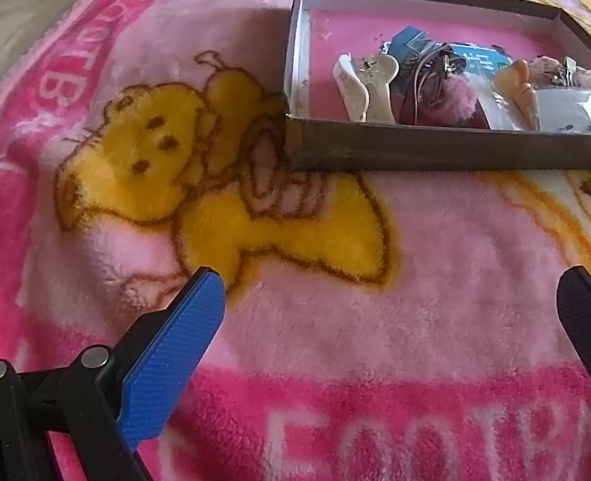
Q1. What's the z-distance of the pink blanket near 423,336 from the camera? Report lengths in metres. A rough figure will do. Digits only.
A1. 0.20

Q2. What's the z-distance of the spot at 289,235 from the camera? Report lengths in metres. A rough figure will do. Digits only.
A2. 0.22

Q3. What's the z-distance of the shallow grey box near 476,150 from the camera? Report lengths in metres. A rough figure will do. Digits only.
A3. 0.23

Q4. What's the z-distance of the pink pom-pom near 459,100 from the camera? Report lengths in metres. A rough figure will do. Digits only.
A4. 0.24

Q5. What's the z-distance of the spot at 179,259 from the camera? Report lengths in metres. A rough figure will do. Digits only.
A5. 0.21

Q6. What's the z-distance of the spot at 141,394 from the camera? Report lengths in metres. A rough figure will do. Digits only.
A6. 0.08

